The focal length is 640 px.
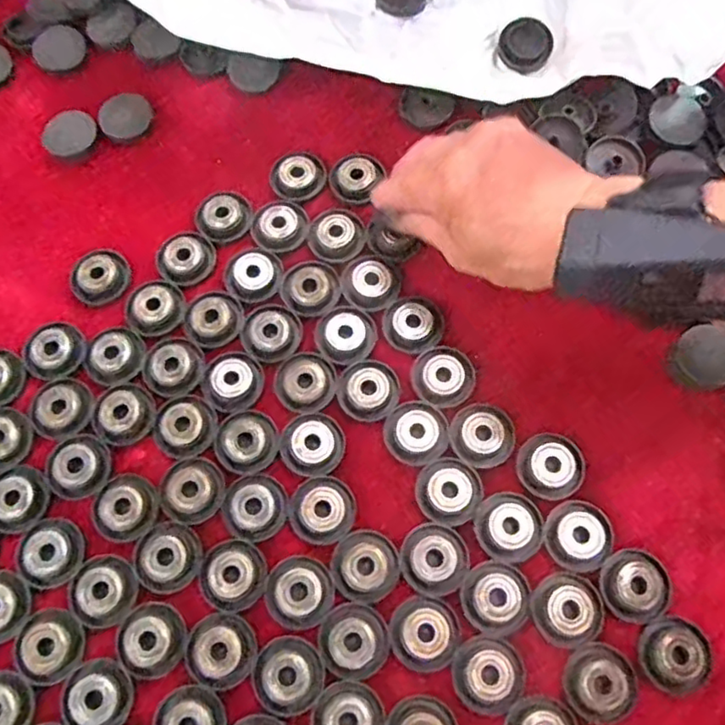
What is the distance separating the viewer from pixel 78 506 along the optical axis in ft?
1.06

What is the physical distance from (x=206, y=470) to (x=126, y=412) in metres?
0.05

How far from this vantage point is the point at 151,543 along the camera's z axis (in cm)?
31.5

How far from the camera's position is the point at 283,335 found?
0.35 metres

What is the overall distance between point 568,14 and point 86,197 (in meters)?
0.33

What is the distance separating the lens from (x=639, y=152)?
1.262ft

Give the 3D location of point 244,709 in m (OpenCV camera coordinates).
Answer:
(-0.054, 0.158, 0.294)

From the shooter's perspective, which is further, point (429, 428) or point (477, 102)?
point (477, 102)

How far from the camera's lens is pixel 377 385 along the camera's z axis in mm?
341

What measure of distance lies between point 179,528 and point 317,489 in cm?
7.0

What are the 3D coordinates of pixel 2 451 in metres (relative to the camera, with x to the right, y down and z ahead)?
(-0.185, 0.046, 0.331)

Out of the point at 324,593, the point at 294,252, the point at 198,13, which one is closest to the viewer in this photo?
the point at 324,593

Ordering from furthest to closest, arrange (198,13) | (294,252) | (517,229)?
(198,13) > (294,252) > (517,229)

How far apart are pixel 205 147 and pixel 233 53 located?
63mm

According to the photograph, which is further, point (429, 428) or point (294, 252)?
point (294, 252)

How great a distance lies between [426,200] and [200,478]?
176 millimetres

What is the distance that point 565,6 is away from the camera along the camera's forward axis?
418 millimetres

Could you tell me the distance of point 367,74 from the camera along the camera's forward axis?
0.40 metres

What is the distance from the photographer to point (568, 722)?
289 mm

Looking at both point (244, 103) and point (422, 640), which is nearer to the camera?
point (422, 640)

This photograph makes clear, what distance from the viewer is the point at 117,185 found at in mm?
392

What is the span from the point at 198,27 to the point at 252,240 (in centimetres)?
15.1

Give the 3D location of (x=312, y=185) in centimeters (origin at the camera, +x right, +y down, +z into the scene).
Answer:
(-3.0, -10.6, 38.4)
